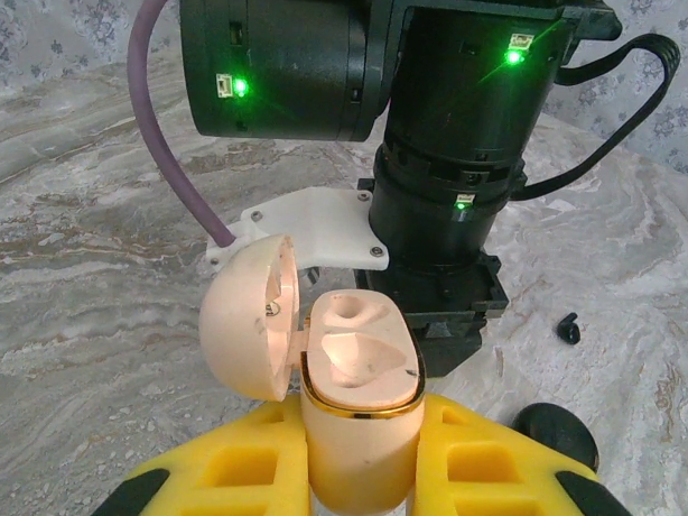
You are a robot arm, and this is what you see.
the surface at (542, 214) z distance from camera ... 0.44 m
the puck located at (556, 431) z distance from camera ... 0.25 m
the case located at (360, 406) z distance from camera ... 0.07 m
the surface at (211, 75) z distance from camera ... 0.13 m
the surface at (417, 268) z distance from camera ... 0.20 m
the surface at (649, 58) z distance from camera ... 0.60 m
